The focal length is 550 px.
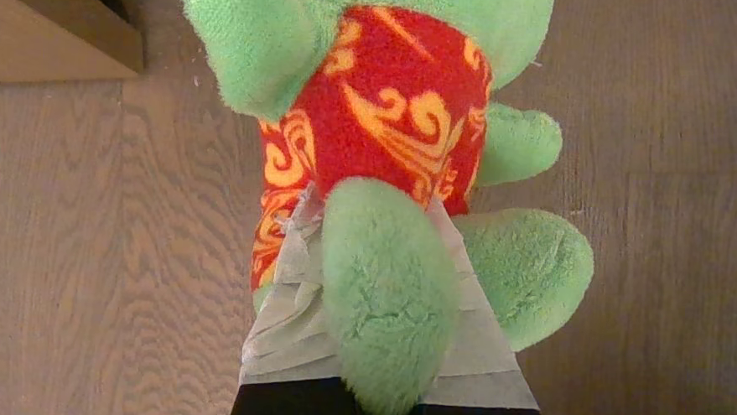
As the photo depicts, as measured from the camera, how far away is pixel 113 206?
1.890ft

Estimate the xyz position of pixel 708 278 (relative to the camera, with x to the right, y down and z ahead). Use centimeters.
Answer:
(36.1, 7.7, 61.7)

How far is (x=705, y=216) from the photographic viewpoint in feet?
2.022

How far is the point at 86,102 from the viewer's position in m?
0.571

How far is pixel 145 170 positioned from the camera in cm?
57.8

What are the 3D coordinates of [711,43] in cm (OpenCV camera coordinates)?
(35.9, -17.3, 61.5)

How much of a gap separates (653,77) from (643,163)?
0.091 metres

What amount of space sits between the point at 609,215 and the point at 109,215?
54.5cm

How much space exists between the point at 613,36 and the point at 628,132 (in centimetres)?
10.4

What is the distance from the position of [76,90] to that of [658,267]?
0.660 m

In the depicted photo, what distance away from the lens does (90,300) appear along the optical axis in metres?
0.577

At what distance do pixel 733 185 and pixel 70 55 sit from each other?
26.73 inches

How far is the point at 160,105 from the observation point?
577mm

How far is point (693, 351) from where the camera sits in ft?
2.022

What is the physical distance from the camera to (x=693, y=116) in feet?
2.017

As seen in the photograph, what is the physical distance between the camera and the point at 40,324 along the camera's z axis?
57.4 cm

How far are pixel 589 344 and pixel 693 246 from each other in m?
0.153

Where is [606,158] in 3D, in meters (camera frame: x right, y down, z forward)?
(0.251, -0.051, 0.609)
